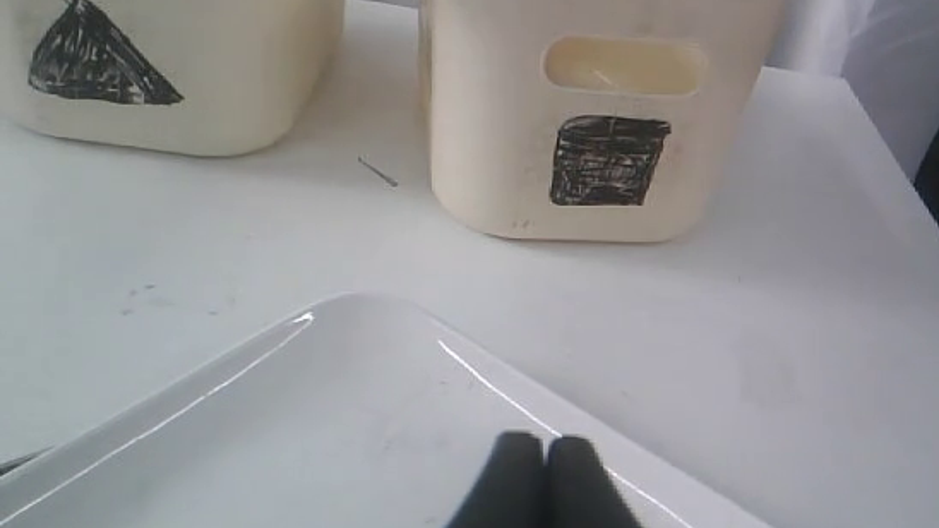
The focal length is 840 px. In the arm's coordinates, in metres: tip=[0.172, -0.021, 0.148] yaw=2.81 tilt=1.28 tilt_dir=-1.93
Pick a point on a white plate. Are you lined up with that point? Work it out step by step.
White plate: at (309, 456)
Where the gripper would land if lowered vertically: below the image
Offset right in the image ≈ -0.068 m
Offset up in the image ≈ 0.123 m
Image right, in the arm's axes = (cos(yaw), sin(yaw)) = (cos(2.81), sin(2.81)) = (-0.946, 0.326)
Image up, in the arm's axes = (-sin(yaw), cos(yaw)) = (-0.326, -0.946)
Move = offset right × image right + offset up × image up = -0.068 × (-0.946, 0.326) + 0.123 × (-0.326, -0.946) = (0.024, -0.139) m
Target = tip + move = (0.172, -0.021) + (0.024, -0.139) = (0.196, -0.160) m
Length of the move = √(0.024² + (-0.139)²) = 0.141 m
Lined up (within 0.02 m)? 0.141 ≥ 0.02, so no
